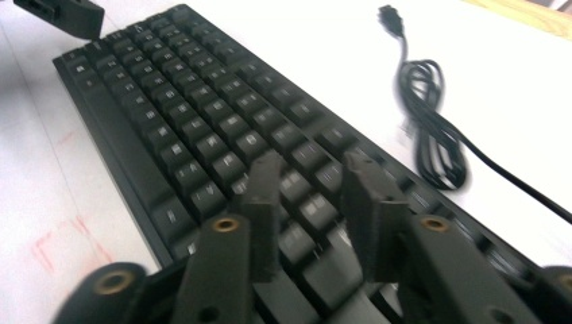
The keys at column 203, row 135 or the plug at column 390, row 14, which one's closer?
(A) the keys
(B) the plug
A
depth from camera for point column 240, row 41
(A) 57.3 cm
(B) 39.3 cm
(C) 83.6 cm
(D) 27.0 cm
D
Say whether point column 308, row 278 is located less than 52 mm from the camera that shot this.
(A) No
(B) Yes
A
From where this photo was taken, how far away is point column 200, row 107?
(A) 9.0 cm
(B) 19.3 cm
B
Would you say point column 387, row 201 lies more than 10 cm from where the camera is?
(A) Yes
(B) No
B
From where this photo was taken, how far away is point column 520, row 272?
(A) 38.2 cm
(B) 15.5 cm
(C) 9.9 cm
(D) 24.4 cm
C
